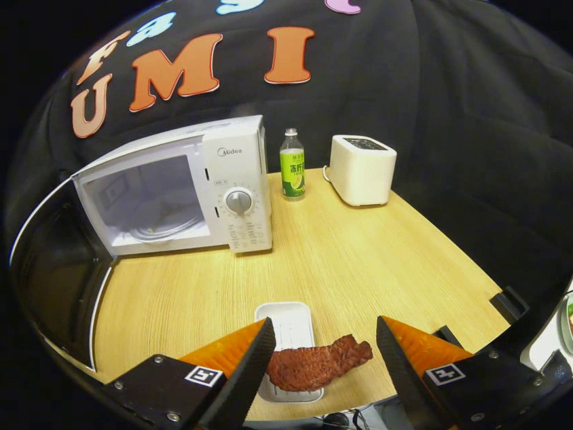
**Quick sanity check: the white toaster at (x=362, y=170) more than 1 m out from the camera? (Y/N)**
N

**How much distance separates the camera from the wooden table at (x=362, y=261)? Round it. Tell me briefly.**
Close to 0.36 m.

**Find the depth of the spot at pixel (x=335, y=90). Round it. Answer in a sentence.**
It's about 0.65 m away.

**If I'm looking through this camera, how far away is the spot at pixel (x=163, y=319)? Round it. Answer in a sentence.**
It's about 0.28 m away.

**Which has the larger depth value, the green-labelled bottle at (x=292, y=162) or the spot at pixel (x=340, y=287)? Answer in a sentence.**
I'd go with the green-labelled bottle at (x=292, y=162).

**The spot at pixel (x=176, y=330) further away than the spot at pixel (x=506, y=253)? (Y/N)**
N

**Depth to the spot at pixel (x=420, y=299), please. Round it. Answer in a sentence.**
That's 0.27 m.

